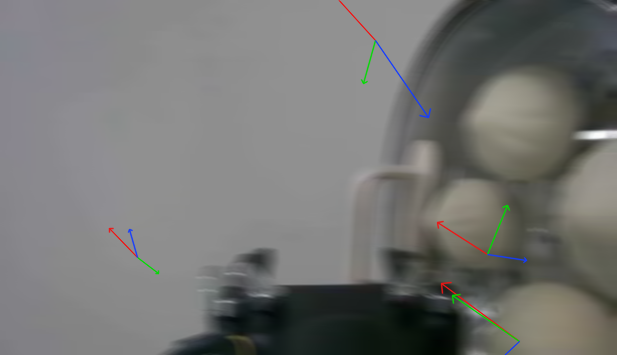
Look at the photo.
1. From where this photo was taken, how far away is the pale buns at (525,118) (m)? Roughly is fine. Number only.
0.19
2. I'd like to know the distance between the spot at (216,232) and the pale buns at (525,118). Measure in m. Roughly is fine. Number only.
0.44
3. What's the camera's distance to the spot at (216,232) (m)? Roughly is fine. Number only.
0.50
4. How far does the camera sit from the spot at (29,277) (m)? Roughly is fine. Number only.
0.50
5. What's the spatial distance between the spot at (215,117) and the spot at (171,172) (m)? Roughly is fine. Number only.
0.11
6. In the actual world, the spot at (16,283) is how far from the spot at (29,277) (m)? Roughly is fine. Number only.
0.02
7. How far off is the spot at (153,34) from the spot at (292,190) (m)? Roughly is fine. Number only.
0.33
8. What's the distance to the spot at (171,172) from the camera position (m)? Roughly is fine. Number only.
0.50
